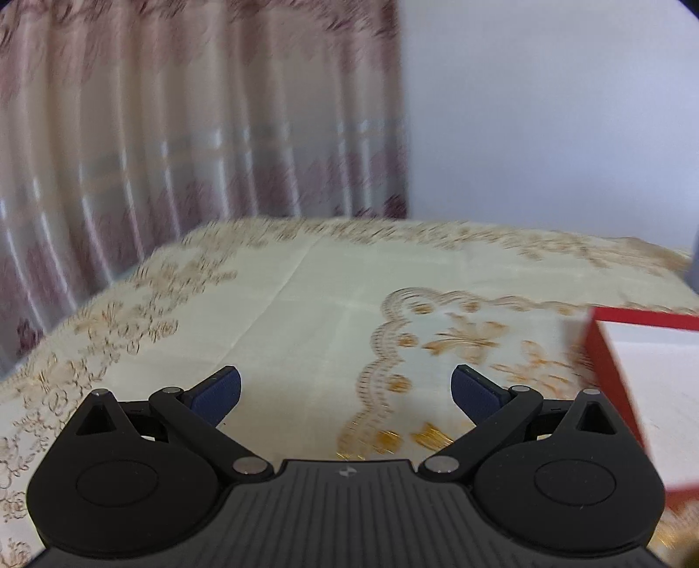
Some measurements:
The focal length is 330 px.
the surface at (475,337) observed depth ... 268 millimeters
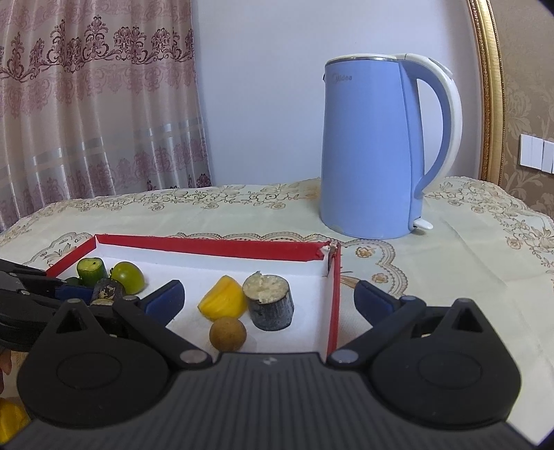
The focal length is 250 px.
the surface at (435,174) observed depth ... 251 millimeters
